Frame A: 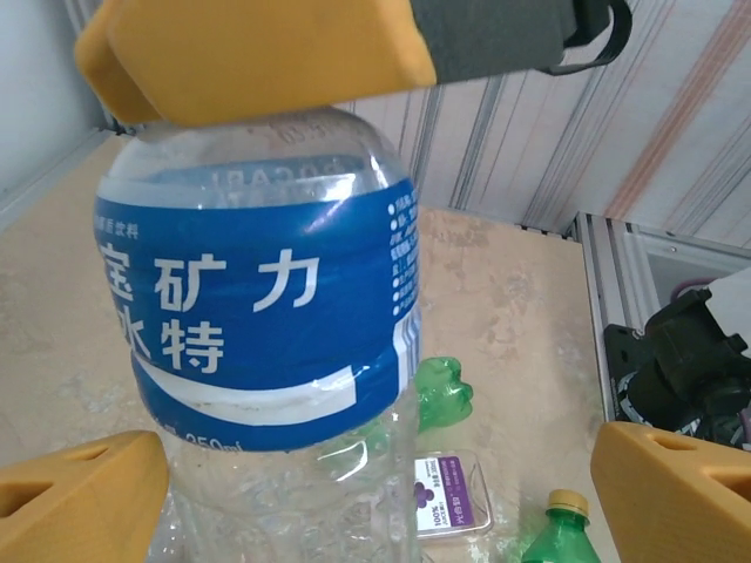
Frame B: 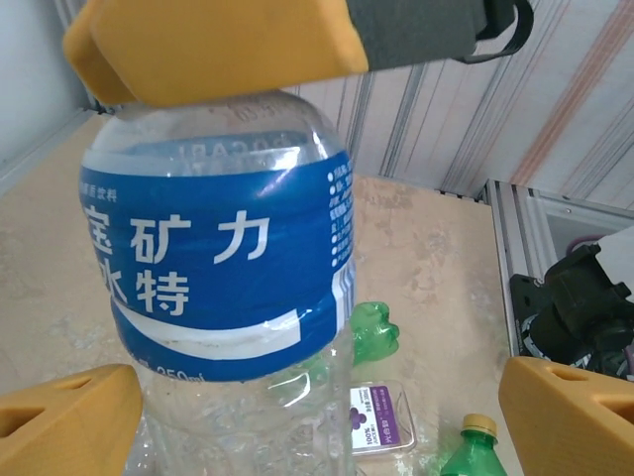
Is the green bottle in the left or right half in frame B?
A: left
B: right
B
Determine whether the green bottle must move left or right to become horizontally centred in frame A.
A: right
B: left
B
